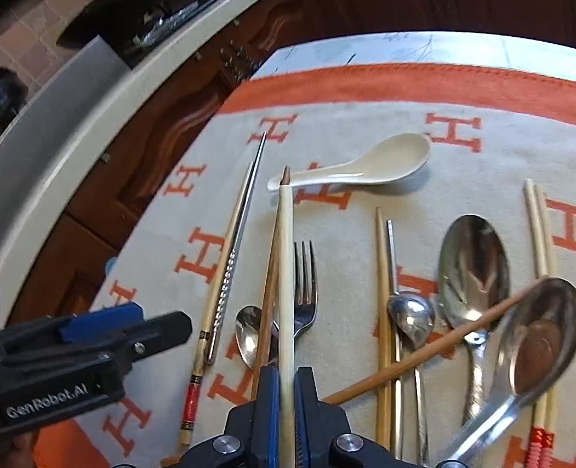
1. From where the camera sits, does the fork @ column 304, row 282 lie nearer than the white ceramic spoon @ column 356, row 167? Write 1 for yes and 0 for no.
1
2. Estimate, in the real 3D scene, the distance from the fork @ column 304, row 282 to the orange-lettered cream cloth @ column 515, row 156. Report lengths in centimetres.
about 17.2 cm
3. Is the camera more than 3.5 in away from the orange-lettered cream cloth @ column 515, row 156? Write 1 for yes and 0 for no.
1
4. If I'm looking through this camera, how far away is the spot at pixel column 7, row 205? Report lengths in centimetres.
about 31.5 cm
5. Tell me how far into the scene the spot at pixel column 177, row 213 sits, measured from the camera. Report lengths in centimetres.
about 32.1 cm
